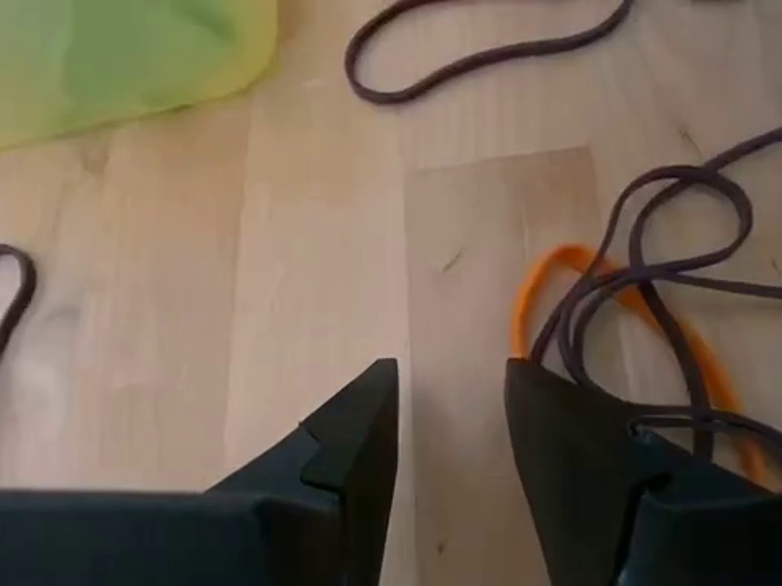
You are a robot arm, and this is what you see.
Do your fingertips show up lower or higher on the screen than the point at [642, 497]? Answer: Higher.
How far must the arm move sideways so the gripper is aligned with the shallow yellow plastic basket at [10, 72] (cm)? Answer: 11.7 to the left
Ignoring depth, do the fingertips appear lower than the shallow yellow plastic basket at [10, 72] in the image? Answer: Yes.
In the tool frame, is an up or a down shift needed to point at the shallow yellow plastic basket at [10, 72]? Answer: up
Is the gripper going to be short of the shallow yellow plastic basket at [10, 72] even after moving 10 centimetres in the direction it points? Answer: No.
